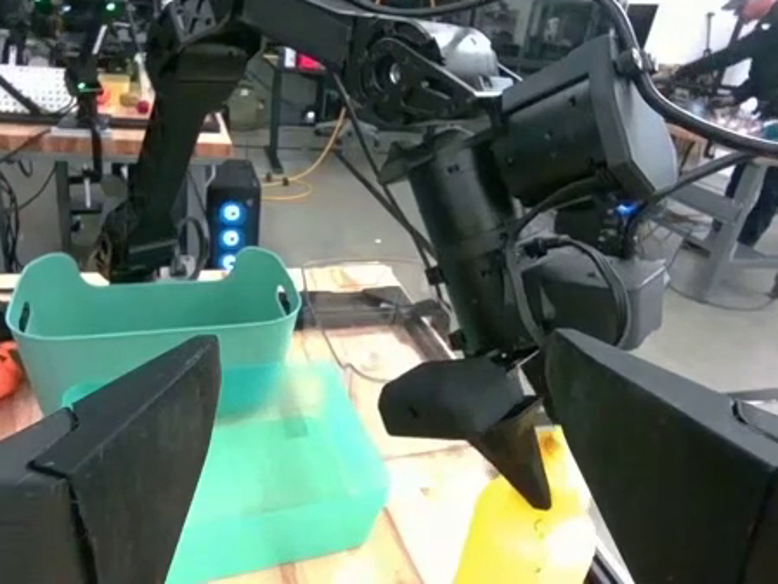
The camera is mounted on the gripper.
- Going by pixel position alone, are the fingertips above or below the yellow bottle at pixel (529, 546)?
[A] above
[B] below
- [A]
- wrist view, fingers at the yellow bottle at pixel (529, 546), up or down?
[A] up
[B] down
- [B]
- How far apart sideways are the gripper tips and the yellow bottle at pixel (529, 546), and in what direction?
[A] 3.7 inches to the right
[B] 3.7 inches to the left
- [A]
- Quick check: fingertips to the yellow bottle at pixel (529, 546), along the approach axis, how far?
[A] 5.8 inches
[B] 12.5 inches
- [A]
